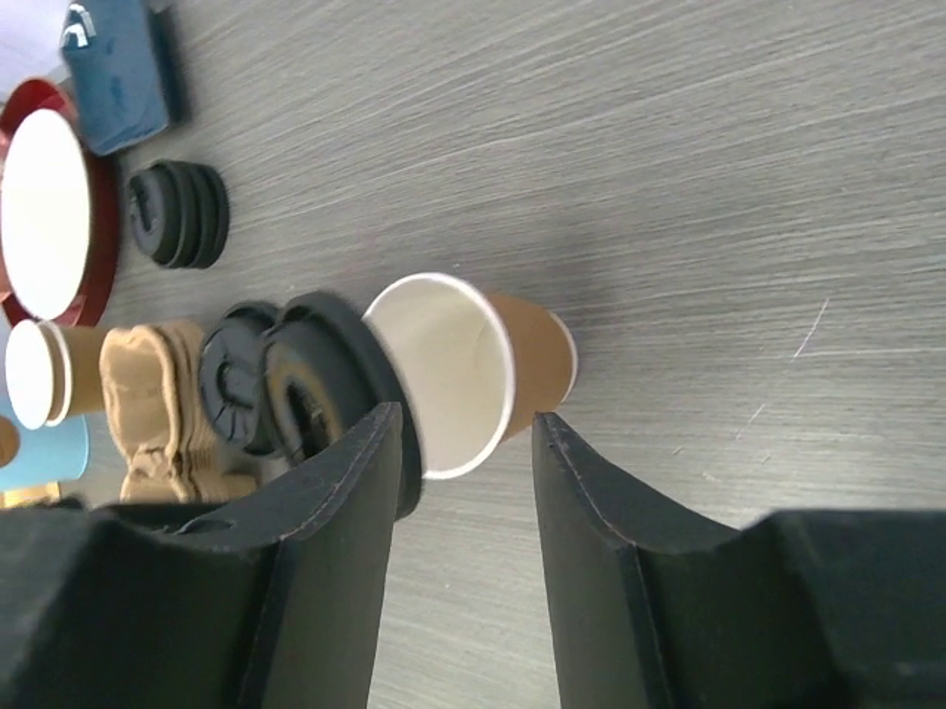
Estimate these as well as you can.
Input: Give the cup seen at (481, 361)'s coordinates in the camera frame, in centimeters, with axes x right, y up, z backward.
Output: (0.3, -0.4, -34.0)
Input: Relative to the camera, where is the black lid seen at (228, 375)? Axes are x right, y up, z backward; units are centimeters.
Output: (-13.5, -1.2, -31.6)
